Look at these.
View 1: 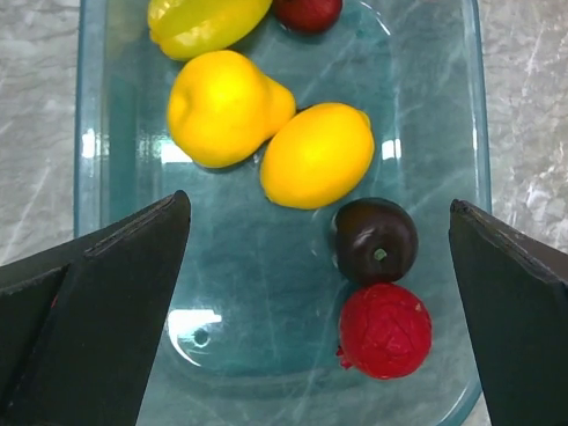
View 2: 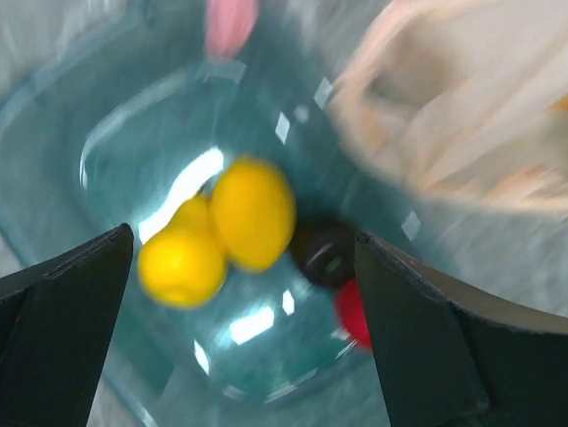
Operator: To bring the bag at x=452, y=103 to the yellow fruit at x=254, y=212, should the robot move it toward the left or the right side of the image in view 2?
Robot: Left.
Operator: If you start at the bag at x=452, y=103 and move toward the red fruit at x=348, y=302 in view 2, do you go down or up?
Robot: Down.
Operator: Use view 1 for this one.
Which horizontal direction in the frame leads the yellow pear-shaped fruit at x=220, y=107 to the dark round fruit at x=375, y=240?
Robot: Right.
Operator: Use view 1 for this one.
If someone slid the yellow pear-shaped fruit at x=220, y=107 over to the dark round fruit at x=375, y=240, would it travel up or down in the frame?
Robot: Down.
